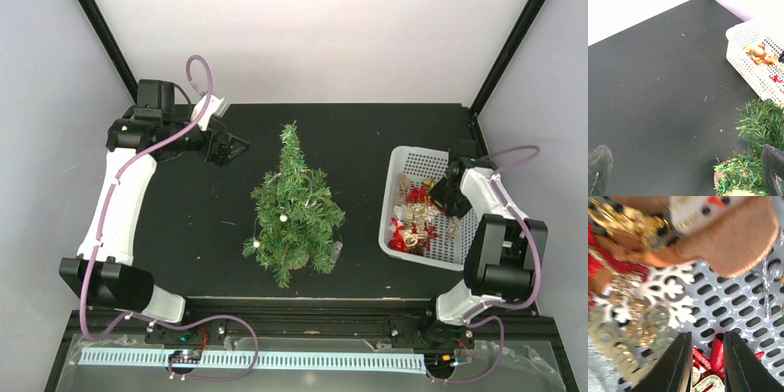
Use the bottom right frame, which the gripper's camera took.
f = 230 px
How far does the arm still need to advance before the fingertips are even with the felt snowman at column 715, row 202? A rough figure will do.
That'd be 2 inches.

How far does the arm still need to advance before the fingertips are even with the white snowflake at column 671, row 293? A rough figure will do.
That'd be 2 inches.

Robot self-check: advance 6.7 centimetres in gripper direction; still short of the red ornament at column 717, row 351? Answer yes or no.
No.

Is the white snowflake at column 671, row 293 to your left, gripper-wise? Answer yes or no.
Yes.

